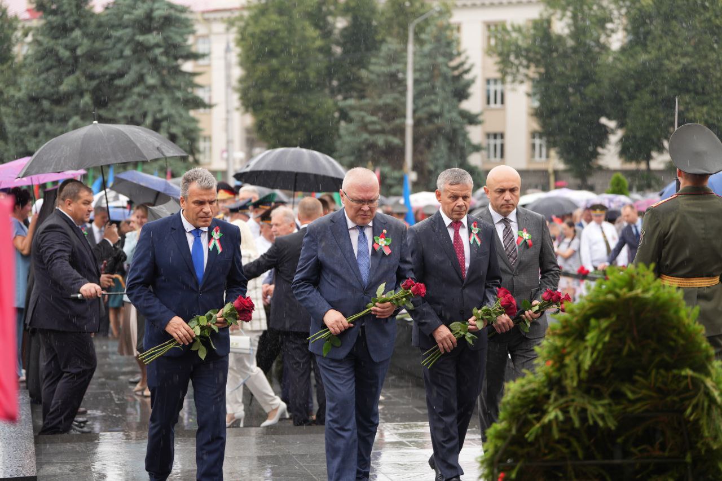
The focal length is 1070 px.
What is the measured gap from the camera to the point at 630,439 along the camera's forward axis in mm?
3941

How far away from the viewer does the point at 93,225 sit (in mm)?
17609

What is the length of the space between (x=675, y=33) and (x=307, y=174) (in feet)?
74.6

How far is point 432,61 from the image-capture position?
182 ft

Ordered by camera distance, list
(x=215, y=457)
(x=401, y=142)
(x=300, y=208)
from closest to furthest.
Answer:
(x=215, y=457)
(x=300, y=208)
(x=401, y=142)

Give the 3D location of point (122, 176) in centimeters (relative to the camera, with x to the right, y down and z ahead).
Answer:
(-300, -80, 1348)

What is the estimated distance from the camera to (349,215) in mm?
6734

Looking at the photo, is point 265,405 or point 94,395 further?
point 94,395

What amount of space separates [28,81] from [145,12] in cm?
456

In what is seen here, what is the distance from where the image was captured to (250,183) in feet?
43.4

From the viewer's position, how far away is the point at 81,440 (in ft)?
27.9

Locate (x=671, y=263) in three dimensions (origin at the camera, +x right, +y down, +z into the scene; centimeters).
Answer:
(185, 14, 636)

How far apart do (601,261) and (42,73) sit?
24.5 metres

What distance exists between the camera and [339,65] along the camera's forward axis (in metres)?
57.6

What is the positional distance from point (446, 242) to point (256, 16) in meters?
50.7

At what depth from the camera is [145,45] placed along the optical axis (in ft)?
120

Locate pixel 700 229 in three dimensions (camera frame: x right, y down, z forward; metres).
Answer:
(2.00, -0.06, 6.29)

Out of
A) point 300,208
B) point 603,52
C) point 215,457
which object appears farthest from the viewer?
point 603,52

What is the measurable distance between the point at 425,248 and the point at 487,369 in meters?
1.08

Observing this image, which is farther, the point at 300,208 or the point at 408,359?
the point at 408,359

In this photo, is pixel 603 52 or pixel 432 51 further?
pixel 432 51

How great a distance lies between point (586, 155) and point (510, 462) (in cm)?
4656

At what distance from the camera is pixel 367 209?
664cm
